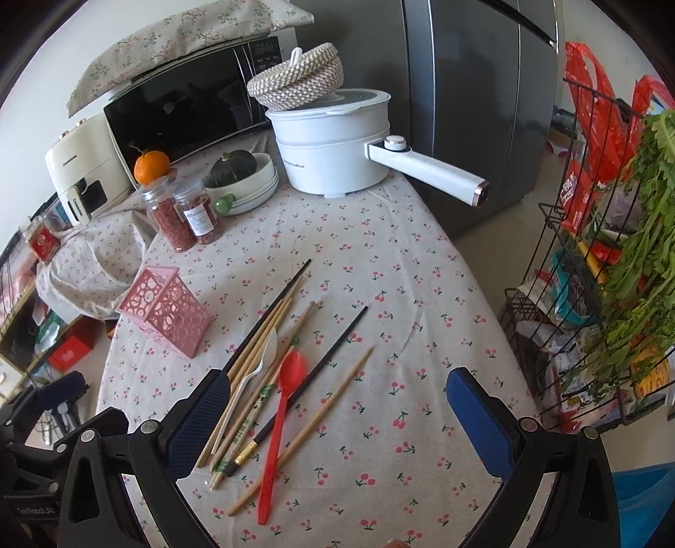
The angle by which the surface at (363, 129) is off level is 89 degrees.
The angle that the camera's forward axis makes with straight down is 44 degrees.
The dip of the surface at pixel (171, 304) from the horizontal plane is 88 degrees.
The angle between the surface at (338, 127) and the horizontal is 83 degrees.
